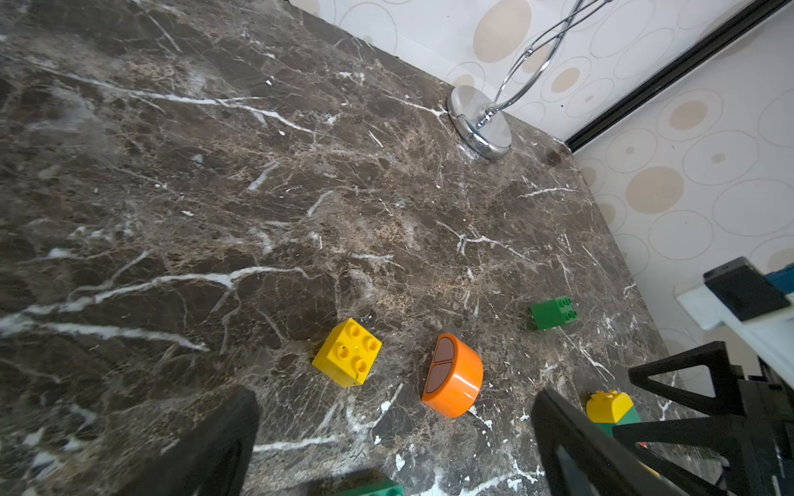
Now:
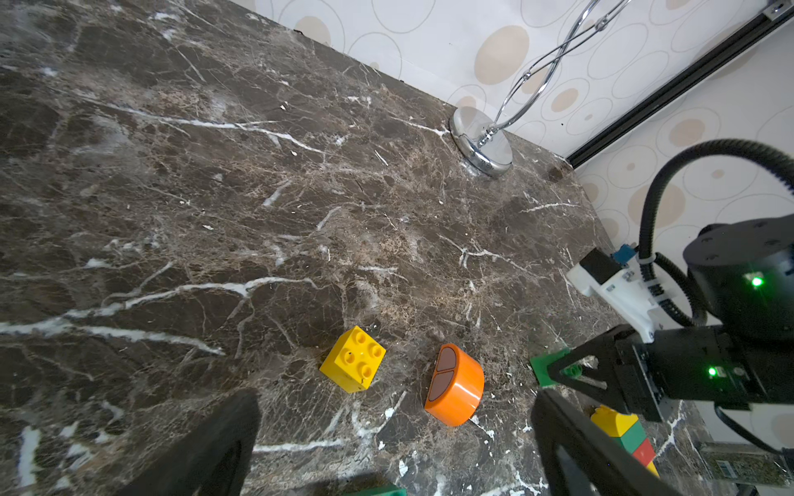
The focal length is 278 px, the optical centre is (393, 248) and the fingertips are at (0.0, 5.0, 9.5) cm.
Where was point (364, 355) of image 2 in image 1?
[358, 349]
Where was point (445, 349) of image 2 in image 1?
[442, 339]
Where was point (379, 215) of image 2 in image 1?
[374, 200]
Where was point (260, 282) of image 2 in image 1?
[246, 273]
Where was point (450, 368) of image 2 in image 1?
[449, 359]
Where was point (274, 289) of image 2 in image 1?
[262, 280]
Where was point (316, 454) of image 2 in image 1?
[309, 452]
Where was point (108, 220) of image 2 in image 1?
[72, 205]
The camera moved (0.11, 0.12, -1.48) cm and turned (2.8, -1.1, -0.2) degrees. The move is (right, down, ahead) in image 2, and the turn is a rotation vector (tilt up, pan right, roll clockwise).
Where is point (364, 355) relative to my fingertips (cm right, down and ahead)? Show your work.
Same point in image 1: (358, 349)
Lens distortion: small
With the camera's turn undone = (358, 349) rotated by (-2.8, 1.1, 0.2) degrees = (362, 364)
Parallax in y = 364 - 355 = 9 px, too small to triangulate
Depth by eye: about 21.0 cm
Right of the camera: about -2.2 cm
Down from the camera: about 7.6 cm
From the fingertips = (right, down, depth) - fingertips = (-2.2, 7.6, 21.0) - (0.0, 5.0, 9.5) = (-2.2, 2.6, 11.5) cm
Between the fingers? no
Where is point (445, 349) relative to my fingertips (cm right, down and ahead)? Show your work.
Same point in image 1: (442, 339)
Lens distortion: small
With the camera's turn undone = (442, 339) rotated by (-2.8, 1.1, 0.2) degrees = (448, 355)
Parallax in y = 355 - 349 = 6 px, too small to triangulate
Depth by eye: about 28.5 cm
Right of the camera: about 5.3 cm
Down from the camera: about 9.7 cm
From the fingertips = (right, down, depth) - fingertips = (5.3, 9.7, 28.5) - (0.0, 5.0, 9.5) = (5.3, 4.7, 19.0) cm
Between the fingers? no
